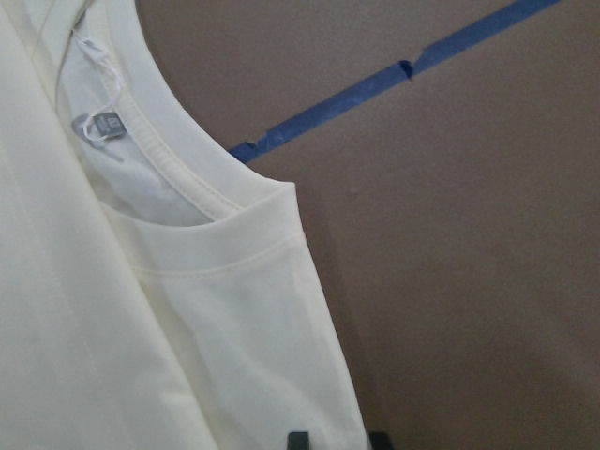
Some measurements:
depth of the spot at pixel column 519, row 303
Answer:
Depth: 16.1 centimetres.
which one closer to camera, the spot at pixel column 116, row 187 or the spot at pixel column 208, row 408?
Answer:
Pretty sure it's the spot at pixel column 208, row 408.
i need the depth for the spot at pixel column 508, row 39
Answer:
I'd estimate 18.9 centimetres.
